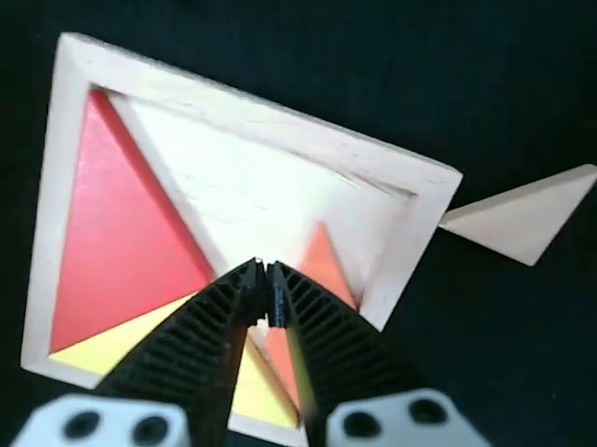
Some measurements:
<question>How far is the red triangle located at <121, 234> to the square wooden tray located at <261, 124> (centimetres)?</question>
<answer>6.1</answer>
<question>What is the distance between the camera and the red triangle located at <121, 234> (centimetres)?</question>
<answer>14.1</answer>
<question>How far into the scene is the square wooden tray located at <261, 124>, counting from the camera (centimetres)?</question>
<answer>12.7</answer>
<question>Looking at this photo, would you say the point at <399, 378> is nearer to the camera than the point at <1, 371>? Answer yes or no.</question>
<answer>Yes.</answer>
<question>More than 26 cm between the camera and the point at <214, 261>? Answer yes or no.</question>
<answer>No.</answer>
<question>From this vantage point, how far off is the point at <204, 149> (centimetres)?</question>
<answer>13.2</answer>
